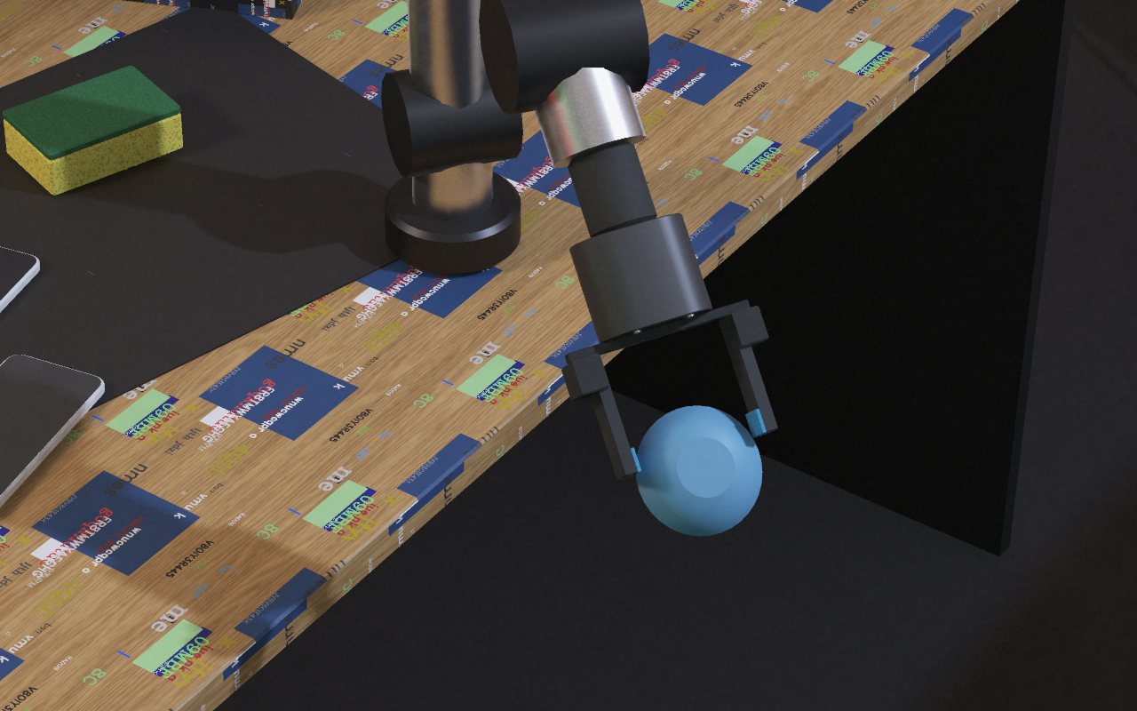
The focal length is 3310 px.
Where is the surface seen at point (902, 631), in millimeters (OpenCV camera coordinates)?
(312, 258, 3091)

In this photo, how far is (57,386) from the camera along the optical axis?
2.255 metres

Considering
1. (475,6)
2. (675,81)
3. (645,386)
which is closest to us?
(475,6)

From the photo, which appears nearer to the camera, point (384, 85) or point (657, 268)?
point (657, 268)

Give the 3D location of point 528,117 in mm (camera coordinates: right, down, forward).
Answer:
(-30, -183, 2546)

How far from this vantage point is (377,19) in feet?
8.723

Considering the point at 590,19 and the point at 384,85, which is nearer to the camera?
the point at 590,19

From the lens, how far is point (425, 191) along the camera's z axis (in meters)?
2.363

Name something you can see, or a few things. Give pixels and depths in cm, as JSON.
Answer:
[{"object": "bowl", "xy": [699, 470], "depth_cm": 194.6}]

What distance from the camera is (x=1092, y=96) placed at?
3.831 metres

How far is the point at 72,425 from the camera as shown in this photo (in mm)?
2228

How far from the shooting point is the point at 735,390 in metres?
3.274

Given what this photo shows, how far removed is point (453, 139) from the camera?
2.316 metres

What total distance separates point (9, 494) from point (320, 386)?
0.233m

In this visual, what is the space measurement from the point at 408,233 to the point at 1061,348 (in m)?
1.251

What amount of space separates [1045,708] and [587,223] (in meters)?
1.199

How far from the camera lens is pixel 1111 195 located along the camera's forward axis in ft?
12.037

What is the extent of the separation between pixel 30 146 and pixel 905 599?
1059 millimetres
